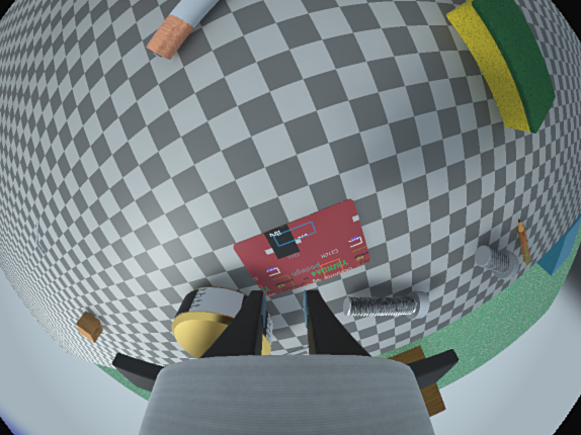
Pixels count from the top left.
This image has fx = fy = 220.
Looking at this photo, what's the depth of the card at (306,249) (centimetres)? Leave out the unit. 14.4
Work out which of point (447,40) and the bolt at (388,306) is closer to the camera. point (447,40)
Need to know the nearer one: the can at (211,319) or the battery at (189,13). battery
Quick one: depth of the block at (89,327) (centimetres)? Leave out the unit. 18.1
